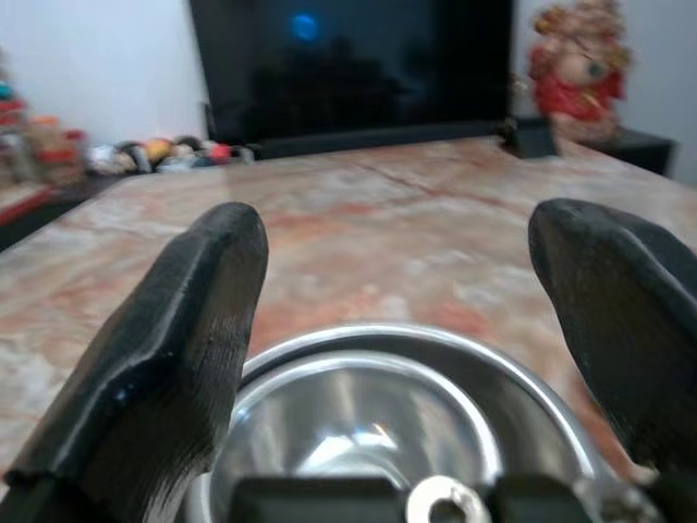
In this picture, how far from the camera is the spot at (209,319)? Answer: ~2.5 in.
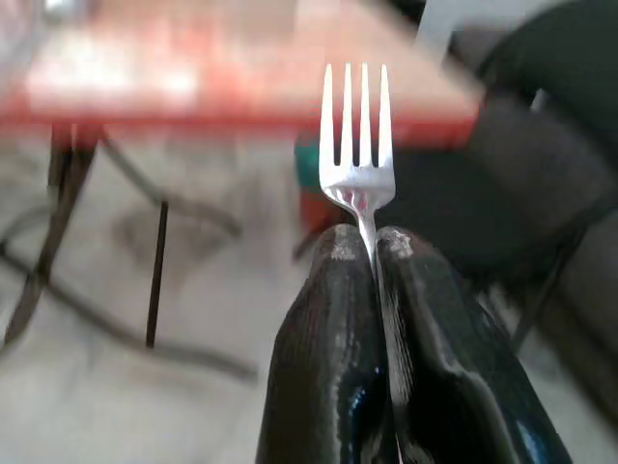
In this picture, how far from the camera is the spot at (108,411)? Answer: ~31.4 in.
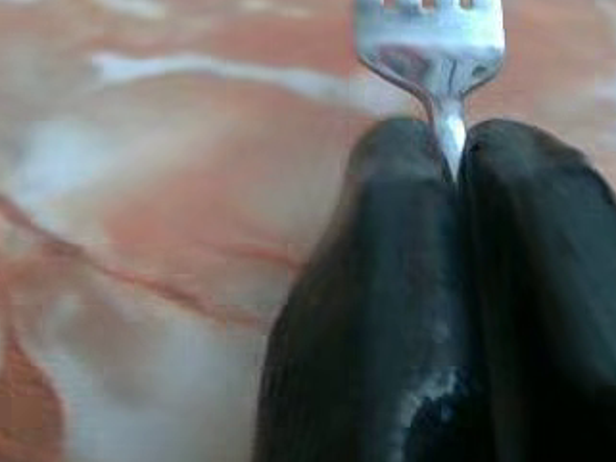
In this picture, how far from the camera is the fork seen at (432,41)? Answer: ~5.6 in.
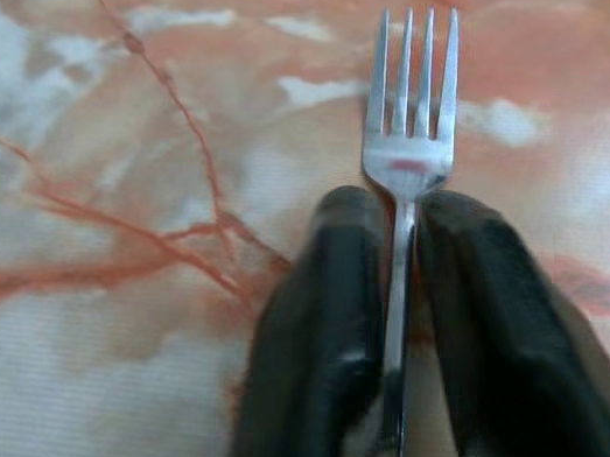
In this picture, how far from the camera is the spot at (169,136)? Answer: ~5.2 in.
